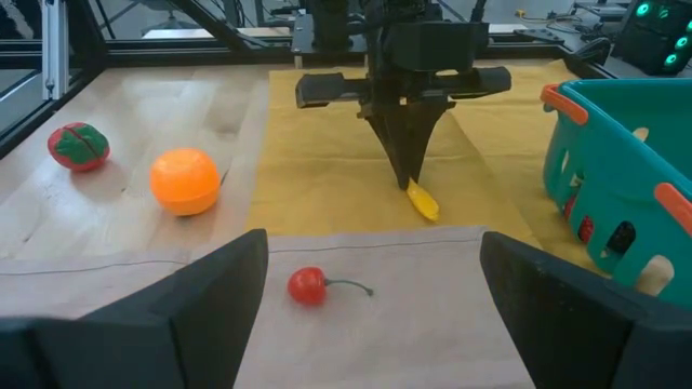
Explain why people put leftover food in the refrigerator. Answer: People refrigerate leftovers because the cold slows the growth of bacteria and keeps the food safe for longer.
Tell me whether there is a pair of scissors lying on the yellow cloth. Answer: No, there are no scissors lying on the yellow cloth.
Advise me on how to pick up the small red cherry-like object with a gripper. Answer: Close the fingers gently around its round red body, keeping clear of the thin stem so it doesn't bend.
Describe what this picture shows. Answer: A black robot gripper reaches down to a small yellow object on a yellow cloth, with a red cherry-like object, an orange ball, a red and green toy and a teal basket with orange handles around it.
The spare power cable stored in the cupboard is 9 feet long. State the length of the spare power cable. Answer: The spare power cable is 9 feet long.
What is the depth value of the orange ball at (185, 180)? Answer: 269 mm
